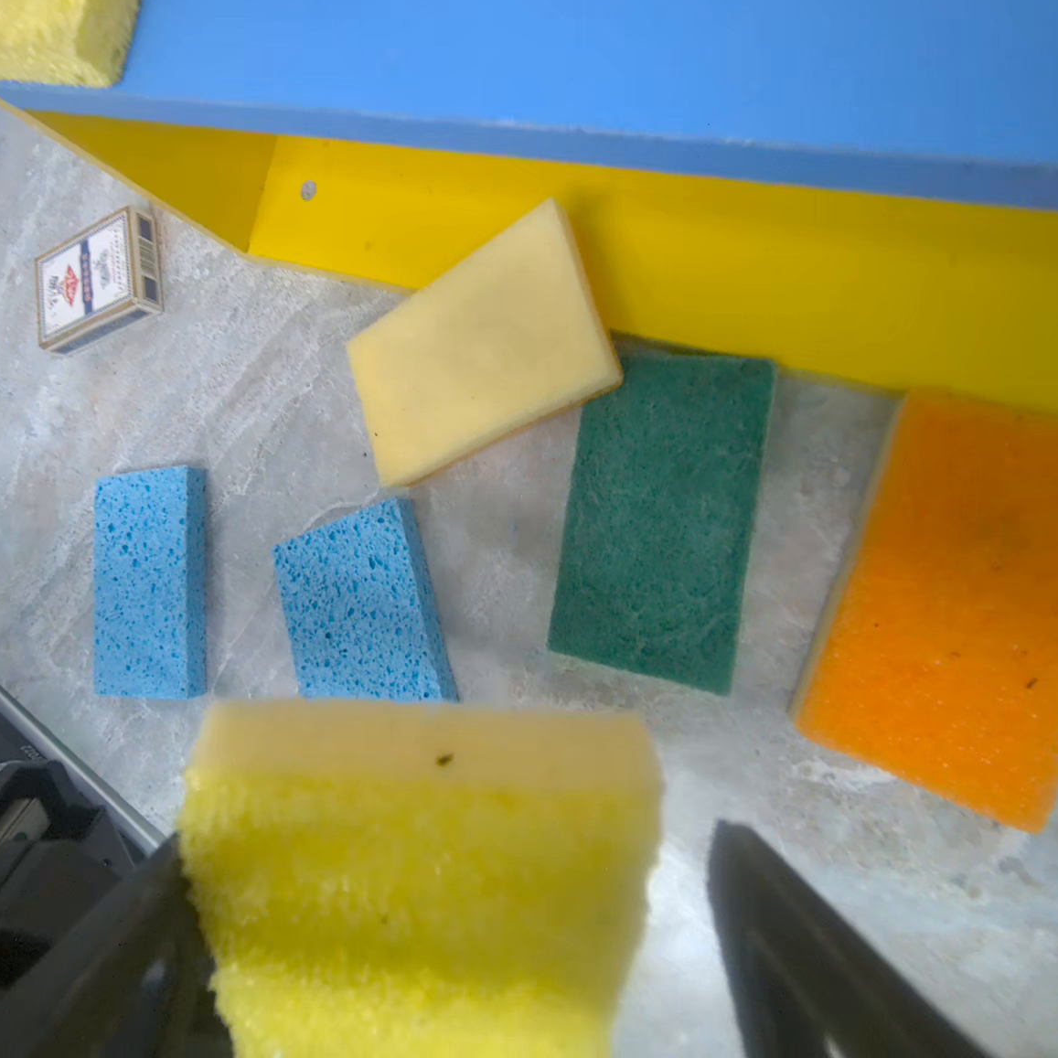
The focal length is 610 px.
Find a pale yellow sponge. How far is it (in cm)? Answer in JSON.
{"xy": [419, 849], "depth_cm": 8.1}
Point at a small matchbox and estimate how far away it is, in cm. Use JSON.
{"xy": [101, 271], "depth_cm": 37.2}
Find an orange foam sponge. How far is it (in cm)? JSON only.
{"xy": [967, 621], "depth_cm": 19.5}
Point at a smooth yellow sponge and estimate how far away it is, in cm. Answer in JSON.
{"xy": [35, 19], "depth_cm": 17.9}
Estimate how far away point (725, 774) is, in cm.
23.6
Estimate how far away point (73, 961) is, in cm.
6.7
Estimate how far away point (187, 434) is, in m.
0.360
